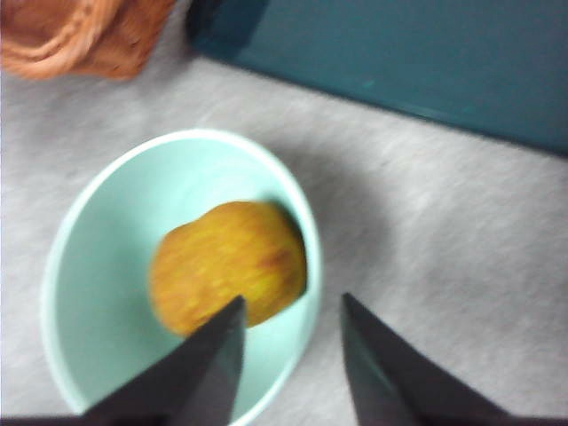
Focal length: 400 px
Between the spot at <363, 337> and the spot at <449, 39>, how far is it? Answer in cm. 16.3 cm
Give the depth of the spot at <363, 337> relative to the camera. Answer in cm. 9.3 cm
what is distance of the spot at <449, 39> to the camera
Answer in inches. 7.6 in
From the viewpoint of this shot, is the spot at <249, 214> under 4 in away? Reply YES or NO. NO
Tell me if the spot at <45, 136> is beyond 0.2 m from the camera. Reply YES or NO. YES
